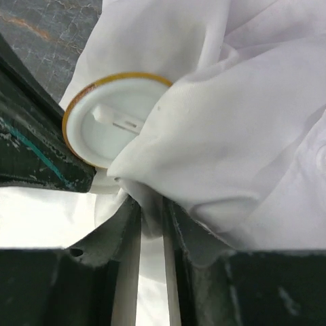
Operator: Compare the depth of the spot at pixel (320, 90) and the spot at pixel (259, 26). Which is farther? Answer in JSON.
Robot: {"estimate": "spot at pixel (259, 26)"}
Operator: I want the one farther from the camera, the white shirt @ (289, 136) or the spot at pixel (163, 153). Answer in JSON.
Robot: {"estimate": "white shirt @ (289, 136)"}
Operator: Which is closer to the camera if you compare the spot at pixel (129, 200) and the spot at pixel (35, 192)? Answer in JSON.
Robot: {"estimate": "spot at pixel (129, 200)"}
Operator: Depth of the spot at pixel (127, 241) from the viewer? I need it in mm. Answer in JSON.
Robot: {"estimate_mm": 86}
